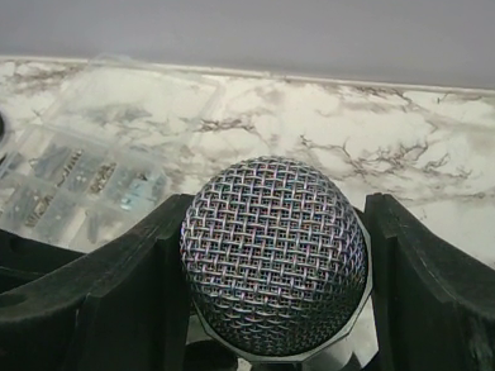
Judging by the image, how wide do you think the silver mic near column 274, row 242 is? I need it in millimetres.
Approx. 42 millimetres
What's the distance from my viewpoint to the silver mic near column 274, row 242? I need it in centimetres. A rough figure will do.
Approx. 11 centimetres
